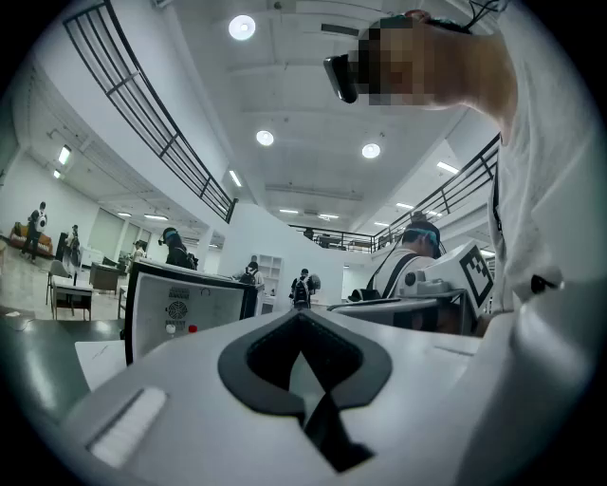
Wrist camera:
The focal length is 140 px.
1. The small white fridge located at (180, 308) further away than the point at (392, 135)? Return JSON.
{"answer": false}
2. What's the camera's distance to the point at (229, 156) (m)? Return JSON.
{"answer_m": 4.357}
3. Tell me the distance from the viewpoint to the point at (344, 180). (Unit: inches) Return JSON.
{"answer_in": 225.0}
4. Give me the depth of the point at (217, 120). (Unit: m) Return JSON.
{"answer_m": 3.027}
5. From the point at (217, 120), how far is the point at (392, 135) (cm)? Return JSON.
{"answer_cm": 523.4}
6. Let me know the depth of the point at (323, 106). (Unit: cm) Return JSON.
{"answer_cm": 320.6}
